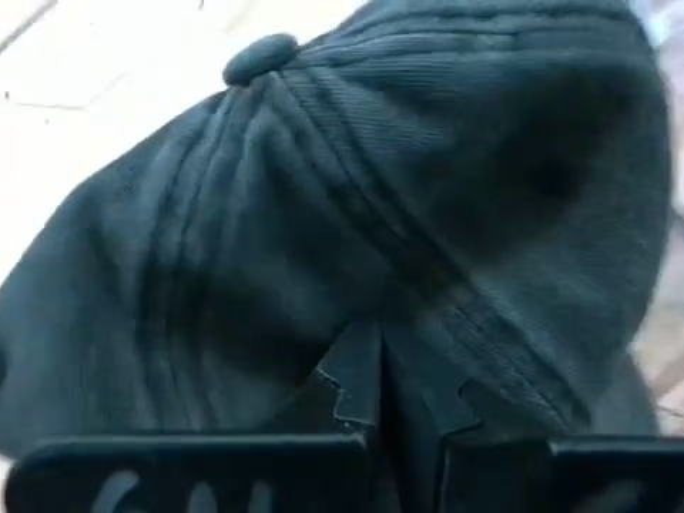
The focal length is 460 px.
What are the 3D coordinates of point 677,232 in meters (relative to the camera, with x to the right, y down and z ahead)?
(0.156, -0.011, 0.212)

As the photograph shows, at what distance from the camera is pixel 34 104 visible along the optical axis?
0.226 m

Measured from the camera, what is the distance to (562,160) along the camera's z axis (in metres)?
0.122

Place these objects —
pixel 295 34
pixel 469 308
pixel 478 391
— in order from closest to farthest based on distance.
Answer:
pixel 478 391 < pixel 469 308 < pixel 295 34

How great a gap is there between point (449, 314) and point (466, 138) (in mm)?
44

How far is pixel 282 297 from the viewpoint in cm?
11.8

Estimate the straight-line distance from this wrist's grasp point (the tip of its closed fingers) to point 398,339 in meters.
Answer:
0.020

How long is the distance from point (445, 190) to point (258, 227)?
0.156ft

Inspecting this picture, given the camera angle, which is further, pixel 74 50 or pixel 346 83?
pixel 74 50

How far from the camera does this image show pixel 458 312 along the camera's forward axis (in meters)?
0.116

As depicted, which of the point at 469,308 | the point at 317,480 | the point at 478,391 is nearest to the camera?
the point at 317,480

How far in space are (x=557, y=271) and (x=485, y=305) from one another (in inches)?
0.98

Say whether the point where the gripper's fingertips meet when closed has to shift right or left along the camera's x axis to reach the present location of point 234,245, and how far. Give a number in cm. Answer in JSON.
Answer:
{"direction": "left", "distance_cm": 3.8}

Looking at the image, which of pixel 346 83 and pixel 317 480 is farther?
pixel 346 83

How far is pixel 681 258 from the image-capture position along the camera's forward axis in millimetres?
211

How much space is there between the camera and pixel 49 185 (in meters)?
0.224

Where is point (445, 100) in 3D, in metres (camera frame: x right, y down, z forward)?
(0.025, -0.038, 0.112)

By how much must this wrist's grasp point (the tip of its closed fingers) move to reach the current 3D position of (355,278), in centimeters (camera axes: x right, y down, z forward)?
(-0.7, -1.5, 0.8)

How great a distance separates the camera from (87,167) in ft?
0.733

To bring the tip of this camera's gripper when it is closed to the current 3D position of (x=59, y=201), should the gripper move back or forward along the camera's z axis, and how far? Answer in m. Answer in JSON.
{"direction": "forward", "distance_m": 0.114}

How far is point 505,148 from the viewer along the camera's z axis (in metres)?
0.116

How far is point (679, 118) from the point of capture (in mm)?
215

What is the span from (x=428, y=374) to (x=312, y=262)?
0.167 feet

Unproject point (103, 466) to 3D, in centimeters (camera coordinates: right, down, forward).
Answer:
(-1.8, 1.6, 3.5)

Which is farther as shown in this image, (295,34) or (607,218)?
(295,34)

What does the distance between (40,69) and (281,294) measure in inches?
7.89

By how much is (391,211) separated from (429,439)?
62mm
